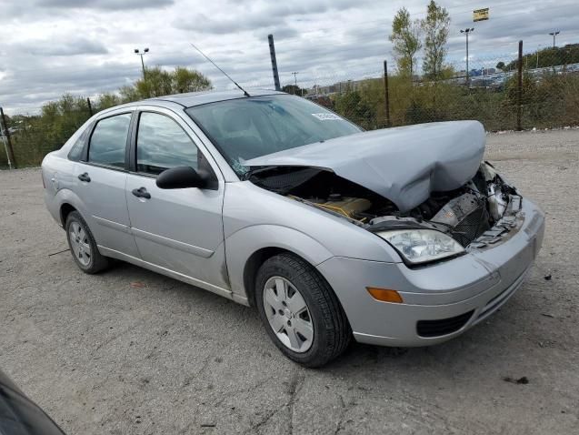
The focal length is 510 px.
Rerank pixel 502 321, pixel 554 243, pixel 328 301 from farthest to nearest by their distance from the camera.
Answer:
pixel 554 243 > pixel 502 321 > pixel 328 301

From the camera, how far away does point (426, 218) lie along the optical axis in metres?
3.13

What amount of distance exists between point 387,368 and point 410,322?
0.53m

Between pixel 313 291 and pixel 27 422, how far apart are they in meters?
1.56

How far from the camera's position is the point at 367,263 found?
2515 millimetres

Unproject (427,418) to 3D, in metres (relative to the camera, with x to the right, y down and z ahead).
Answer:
(0.67, 0.97, 2.46)

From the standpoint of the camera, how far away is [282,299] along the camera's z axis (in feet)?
9.86

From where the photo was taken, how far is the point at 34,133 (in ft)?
62.8

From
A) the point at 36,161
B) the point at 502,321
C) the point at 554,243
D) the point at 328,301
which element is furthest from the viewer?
the point at 36,161

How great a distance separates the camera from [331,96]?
1380 centimetres

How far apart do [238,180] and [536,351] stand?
2.04 m

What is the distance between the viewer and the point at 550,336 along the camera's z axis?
9.99 ft

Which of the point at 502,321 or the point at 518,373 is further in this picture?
the point at 502,321

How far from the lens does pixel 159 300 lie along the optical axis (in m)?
4.25

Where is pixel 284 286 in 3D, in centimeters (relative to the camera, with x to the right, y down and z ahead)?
(-3, 40, 296)

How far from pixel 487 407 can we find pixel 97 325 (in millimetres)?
2836

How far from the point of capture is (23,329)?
13.1 ft

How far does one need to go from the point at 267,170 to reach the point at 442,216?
44.3 inches

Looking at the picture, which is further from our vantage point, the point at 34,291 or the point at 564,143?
the point at 564,143

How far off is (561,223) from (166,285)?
12.7 ft

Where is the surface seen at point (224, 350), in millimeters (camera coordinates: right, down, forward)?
(-430, 875, 3336)

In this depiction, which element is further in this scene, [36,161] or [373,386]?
[36,161]

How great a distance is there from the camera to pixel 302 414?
260cm
